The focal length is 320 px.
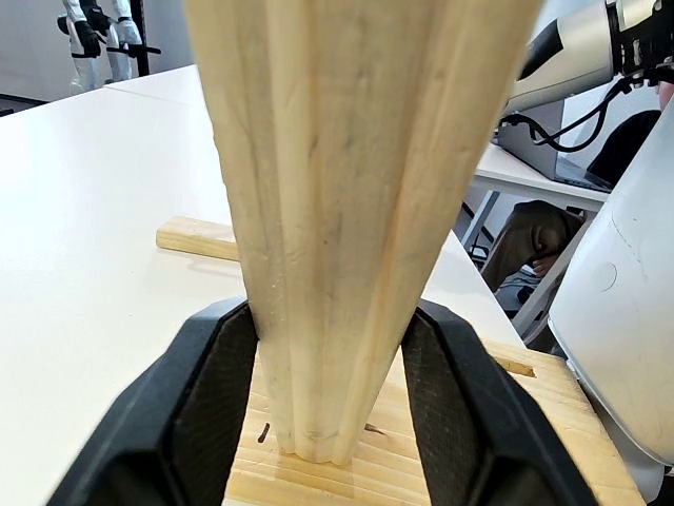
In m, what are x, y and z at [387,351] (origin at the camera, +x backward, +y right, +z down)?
(-0.088, 0.014, 0.021)

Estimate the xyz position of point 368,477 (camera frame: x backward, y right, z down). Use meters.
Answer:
(-0.143, 0.014, 0.090)

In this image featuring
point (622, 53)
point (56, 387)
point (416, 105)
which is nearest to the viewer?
point (416, 105)

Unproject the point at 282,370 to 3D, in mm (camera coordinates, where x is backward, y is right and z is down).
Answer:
(-97, -17, 29)

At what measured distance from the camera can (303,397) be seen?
0.107m

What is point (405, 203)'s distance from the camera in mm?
60

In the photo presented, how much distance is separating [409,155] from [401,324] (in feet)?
0.135

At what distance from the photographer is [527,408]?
0.190 feet

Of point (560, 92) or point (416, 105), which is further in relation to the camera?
point (560, 92)

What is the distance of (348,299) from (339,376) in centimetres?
3.4

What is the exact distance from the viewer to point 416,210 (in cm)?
6.0

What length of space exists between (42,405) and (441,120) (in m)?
0.221

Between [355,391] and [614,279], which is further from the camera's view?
[614,279]

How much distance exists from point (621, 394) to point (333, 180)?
27.9cm

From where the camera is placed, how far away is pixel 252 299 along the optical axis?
0.080 metres

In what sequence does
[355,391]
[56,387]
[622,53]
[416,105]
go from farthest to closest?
[622,53] → [56,387] → [355,391] → [416,105]

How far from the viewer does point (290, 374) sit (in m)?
0.098

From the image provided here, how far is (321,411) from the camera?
0.112m

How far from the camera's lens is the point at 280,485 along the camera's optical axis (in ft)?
0.428

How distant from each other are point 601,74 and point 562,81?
31 mm

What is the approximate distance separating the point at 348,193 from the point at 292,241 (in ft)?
0.048

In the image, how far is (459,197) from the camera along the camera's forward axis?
5.8 centimetres

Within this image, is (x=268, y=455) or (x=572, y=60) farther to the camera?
(x=572, y=60)
